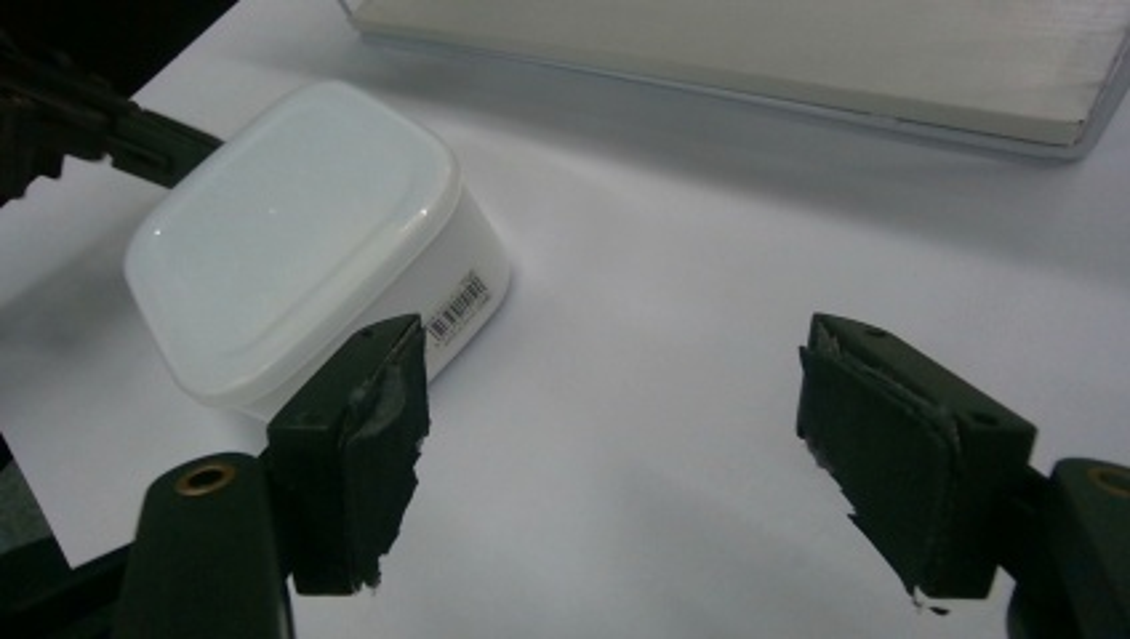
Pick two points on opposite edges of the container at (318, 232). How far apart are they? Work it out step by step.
Actual size ~ 11.3 cm
Edge pixels: (157, 345), (460, 183)
Size in the image = sqrt((460 - 157)**2 + (345 - 183)**2) = 344 px
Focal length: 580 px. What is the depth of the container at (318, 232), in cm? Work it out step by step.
Depth = focal length * actual size / size in the image = 580 * 11.3 / 344 = 19.1 cm
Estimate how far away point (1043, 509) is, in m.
0.06
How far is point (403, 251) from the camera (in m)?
0.18
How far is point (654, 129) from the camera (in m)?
0.26
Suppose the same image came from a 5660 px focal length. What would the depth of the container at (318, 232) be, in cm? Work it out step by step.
Depth = focal length * actual size / size in the image = 5660 * 11.3 / 344 = 185.9 cm
